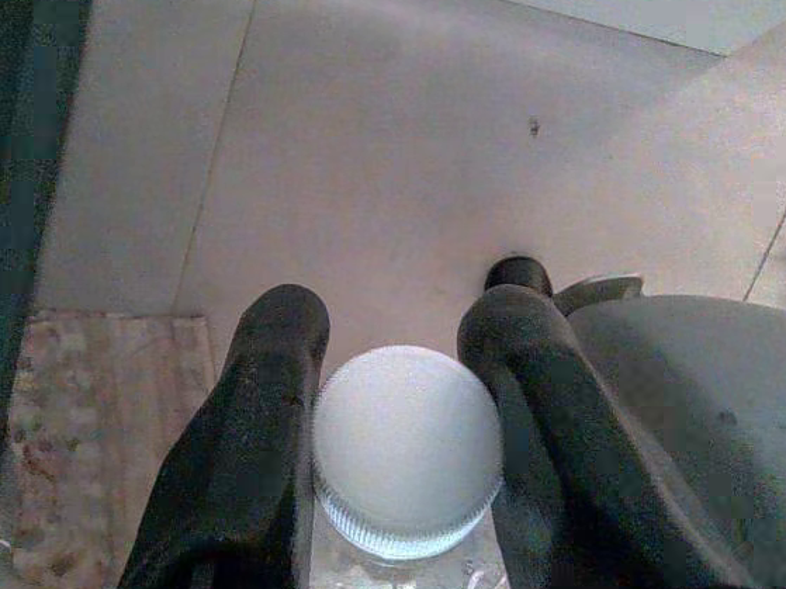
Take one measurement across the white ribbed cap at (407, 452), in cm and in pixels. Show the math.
Real size ≈ 2.8 cm
Opposite edges: (399, 346), (416, 559)
Apparent size = sqrt((416 - 399)^2 + (559 - 346)^2) = 214 px
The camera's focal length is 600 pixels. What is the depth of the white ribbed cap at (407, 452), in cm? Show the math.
Distance from the camera = focal length * real size / apparent size = 600 * 2.8 / 214 = 7.9 cm
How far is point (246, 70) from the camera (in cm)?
63.7
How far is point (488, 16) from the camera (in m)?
0.589
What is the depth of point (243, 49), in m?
0.634
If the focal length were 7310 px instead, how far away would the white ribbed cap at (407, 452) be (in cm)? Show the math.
Distance from the camera = focal length * real size / apparent size = 7310 * 2.8 / 214 = 95.6 cm
